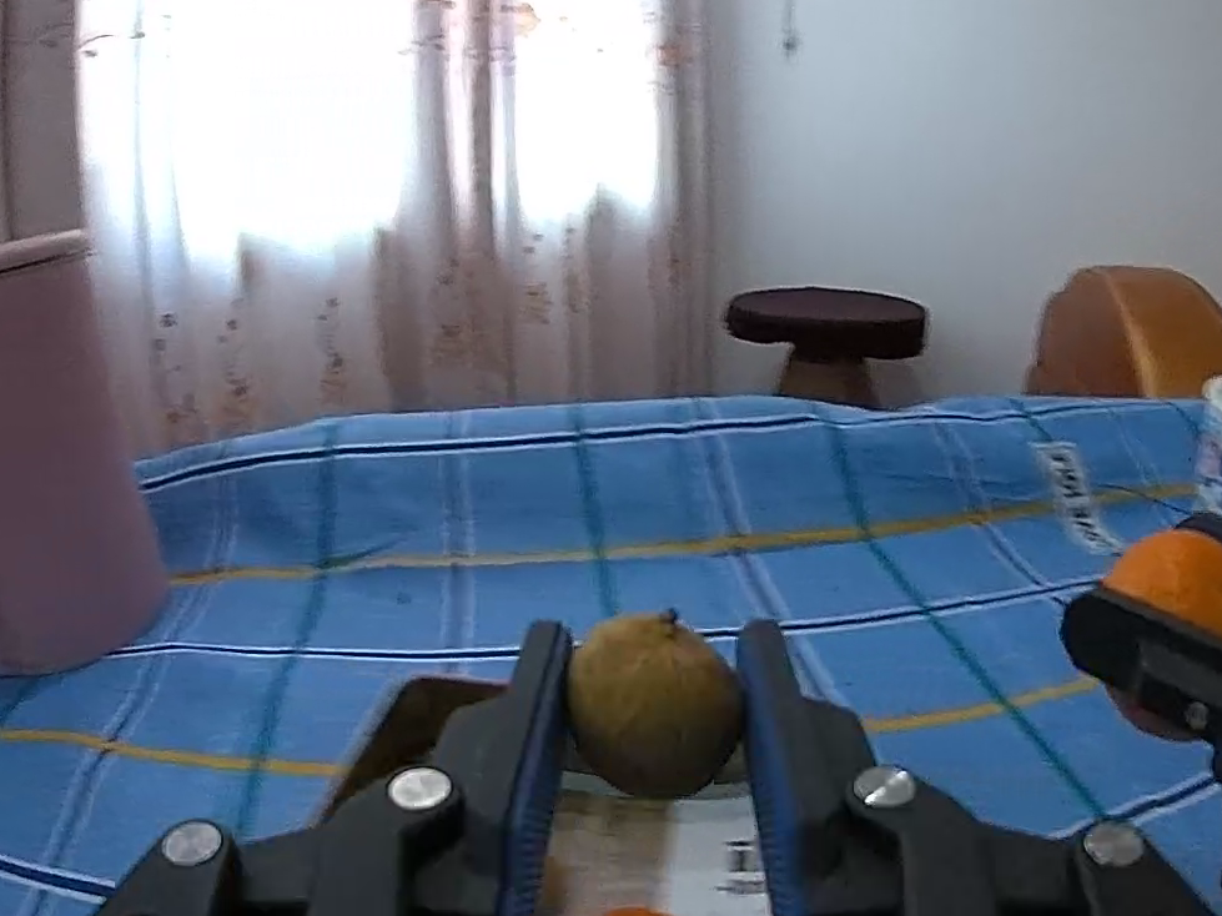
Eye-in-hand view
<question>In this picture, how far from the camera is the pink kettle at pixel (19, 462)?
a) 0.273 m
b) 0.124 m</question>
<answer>a</answer>
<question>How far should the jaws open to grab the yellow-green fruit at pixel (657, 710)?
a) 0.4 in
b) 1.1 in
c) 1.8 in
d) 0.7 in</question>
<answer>b</answer>
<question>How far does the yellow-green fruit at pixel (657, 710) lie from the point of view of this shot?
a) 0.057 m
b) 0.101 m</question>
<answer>b</answer>
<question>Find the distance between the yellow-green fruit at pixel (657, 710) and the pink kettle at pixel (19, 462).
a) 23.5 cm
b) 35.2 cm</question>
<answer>b</answer>
